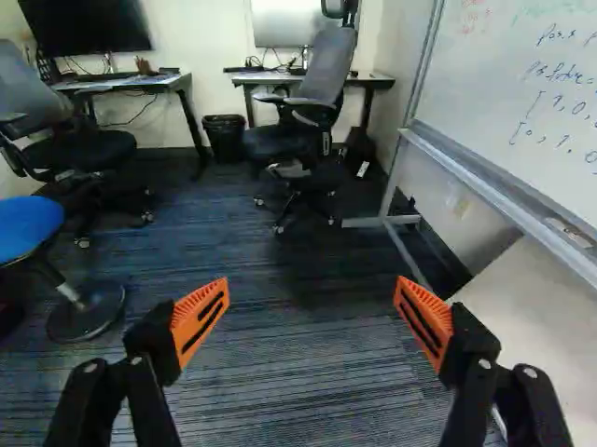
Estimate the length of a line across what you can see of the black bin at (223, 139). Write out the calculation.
Real size ≈ 44.0 cm
Opposite edges: (223, 115), (223, 163)
Size in the image = 163 - 115 = 48 px
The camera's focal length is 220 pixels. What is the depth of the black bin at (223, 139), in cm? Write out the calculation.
Distance = focal length * real size / size in the image = 220 * 44.0 / 48 = 201.7 cm
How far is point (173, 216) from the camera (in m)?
1.603
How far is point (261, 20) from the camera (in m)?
1.627
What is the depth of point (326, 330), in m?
1.005
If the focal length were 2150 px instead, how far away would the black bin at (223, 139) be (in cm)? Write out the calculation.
Distance = focal length * real size / size in the image = 2150 * 44.0 / 48 = 1970.8 cm
